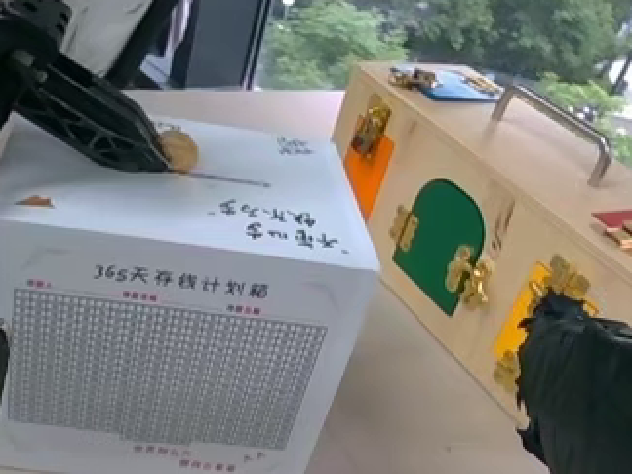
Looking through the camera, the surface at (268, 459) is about 384 millimetres away.
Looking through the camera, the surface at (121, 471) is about 374 millimetres away.
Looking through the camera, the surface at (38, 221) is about 290 millimetres away.
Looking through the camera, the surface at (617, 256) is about 436 millimetres away.
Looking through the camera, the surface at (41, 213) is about 295 millimetres away.
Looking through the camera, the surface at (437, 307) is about 541 millimetres away.
